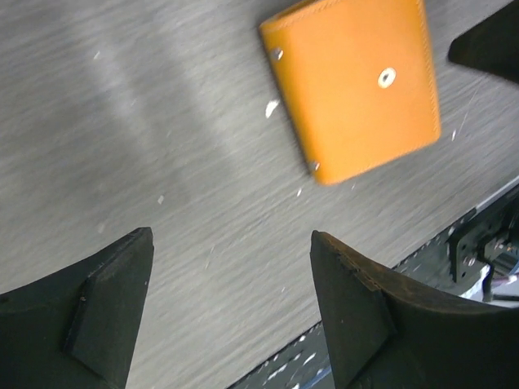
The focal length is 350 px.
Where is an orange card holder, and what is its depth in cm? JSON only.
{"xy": [348, 44], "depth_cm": 18.6}
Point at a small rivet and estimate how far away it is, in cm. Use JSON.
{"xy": [387, 77], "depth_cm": 19.7}
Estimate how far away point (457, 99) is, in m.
0.283
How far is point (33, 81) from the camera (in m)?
0.151
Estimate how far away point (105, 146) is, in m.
0.173
